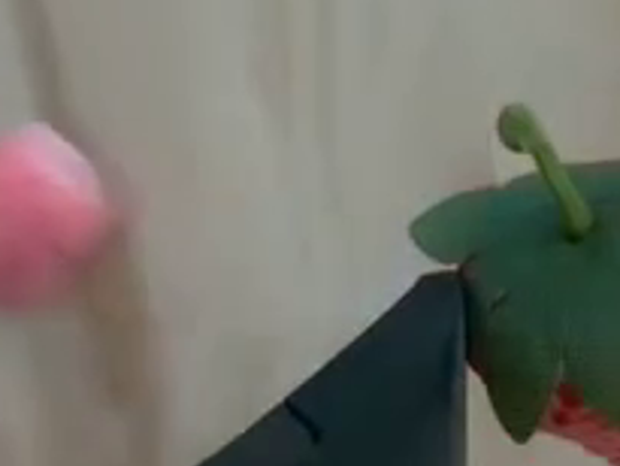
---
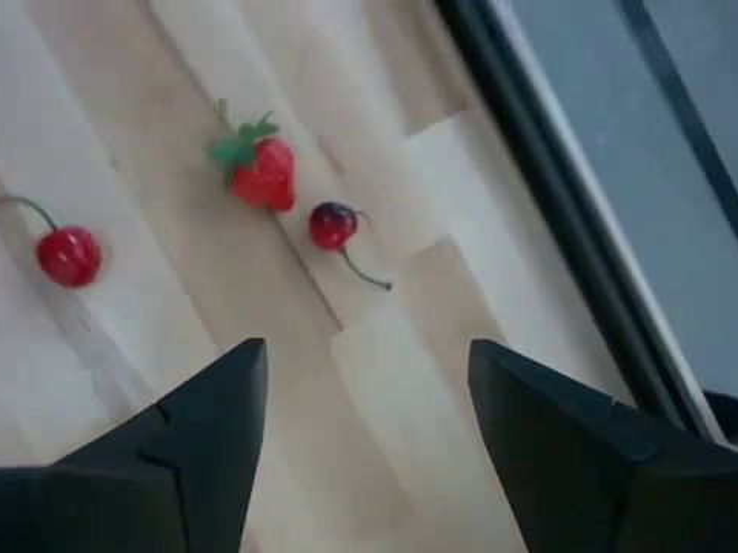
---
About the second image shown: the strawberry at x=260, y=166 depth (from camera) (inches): 8
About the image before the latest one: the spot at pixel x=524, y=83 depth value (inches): 7
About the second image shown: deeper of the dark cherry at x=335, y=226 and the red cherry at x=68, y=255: dark cherry
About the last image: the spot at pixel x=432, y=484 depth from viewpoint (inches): 10
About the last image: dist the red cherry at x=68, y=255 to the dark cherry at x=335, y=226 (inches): 4
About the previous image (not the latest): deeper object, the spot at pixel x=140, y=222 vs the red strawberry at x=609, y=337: spot at pixel x=140, y=222
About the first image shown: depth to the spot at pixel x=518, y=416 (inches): 4
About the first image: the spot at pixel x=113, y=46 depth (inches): 7
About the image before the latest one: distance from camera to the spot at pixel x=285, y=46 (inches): 7
